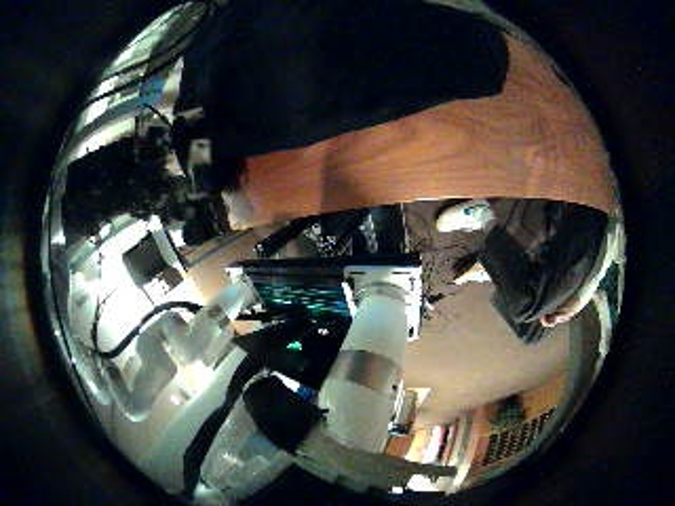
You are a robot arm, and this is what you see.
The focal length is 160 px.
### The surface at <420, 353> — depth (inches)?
55.0 inches

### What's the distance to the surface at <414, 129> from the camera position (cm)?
10.7 centimeters

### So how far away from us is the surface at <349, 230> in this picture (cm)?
38.5 centimeters

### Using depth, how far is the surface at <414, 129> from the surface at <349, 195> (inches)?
3.5 inches

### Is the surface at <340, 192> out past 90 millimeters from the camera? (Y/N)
Y

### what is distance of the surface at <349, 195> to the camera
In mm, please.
164 millimeters

